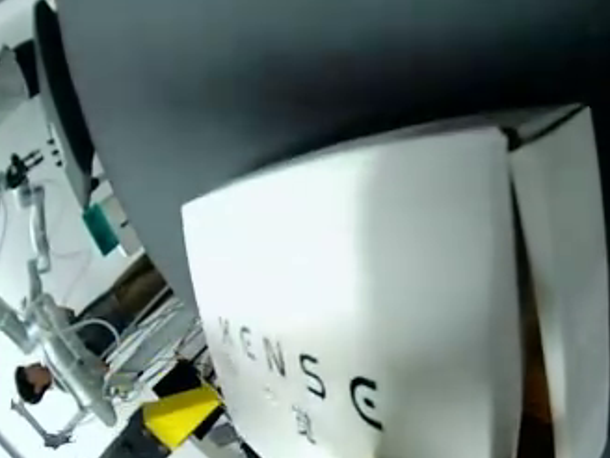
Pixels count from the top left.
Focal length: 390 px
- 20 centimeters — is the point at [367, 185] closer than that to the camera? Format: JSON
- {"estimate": true}
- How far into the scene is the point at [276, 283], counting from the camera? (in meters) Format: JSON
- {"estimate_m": 0.135}
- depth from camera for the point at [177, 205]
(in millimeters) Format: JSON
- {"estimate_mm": 369}
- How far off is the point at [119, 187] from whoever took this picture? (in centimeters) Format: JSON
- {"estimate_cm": 59.1}
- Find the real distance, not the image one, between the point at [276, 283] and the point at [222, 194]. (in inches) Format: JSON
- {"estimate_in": 2.0}
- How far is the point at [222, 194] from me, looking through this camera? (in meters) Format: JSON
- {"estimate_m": 0.163}
